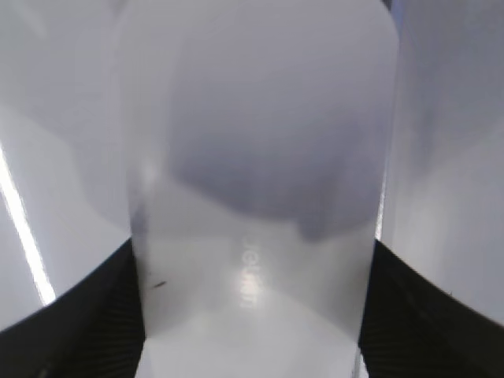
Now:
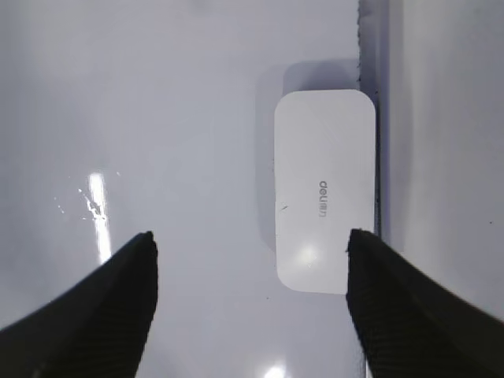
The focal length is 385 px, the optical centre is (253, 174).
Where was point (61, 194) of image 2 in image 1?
out of view
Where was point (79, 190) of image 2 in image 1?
out of view
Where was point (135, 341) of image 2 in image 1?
on the gripper
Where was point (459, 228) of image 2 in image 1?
[470, 194]
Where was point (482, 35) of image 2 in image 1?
out of view
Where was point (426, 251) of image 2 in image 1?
[420, 228]
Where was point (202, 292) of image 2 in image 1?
hidden
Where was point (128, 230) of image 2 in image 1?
out of view
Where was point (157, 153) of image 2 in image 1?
out of view
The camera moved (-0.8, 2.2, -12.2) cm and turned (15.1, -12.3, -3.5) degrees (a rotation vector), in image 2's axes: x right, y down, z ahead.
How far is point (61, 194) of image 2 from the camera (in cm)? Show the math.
Match in image 1: out of view, so can't triangulate
Depth by eye ≈ 31.1 cm
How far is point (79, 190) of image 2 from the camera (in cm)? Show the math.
Match in image 1: out of view, so can't triangulate
Depth by eye ≈ 30.7 cm
